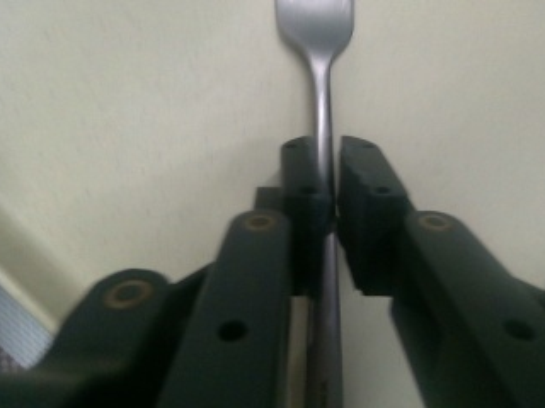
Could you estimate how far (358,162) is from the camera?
92mm

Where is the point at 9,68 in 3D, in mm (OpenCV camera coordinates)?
(-69, -36, 103)

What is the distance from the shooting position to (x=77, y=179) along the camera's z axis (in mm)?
106

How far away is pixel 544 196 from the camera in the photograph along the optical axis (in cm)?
12.0

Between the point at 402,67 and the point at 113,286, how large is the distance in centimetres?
10.1

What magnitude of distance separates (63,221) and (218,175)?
4.4 centimetres

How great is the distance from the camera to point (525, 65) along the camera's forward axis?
0.118 metres

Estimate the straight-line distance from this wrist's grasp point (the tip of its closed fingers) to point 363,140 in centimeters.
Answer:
2.0

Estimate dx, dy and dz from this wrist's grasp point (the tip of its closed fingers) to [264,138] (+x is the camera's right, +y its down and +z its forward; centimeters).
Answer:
(-1.5, -1.5, 0.4)

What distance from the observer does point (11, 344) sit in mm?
108

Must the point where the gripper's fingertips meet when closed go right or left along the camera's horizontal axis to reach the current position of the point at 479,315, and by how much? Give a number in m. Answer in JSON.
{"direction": "right", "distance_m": 0.018}

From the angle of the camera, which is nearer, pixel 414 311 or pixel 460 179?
pixel 414 311

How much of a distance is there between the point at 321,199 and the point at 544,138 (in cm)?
9.3

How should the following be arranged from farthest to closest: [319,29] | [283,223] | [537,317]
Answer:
[319,29] → [283,223] → [537,317]

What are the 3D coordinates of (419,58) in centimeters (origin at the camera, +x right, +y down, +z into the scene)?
(4.7, -4.6, 11.4)

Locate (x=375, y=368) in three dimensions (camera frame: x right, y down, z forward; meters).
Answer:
(0.034, 0.053, 0.117)

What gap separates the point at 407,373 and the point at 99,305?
100mm

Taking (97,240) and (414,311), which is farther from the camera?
(97,240)

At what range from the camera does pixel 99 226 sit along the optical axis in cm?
10.7

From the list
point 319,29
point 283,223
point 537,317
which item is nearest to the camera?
point 537,317

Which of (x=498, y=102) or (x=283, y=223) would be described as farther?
(x=498, y=102)

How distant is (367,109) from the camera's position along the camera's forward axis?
113 millimetres

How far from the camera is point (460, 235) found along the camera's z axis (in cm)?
7.2

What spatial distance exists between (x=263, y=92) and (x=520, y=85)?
8.7cm

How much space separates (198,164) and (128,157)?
19mm

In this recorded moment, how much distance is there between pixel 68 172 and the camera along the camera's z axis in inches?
4.16

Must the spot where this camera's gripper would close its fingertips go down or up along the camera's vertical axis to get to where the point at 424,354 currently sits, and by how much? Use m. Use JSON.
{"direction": "down", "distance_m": 0.033}
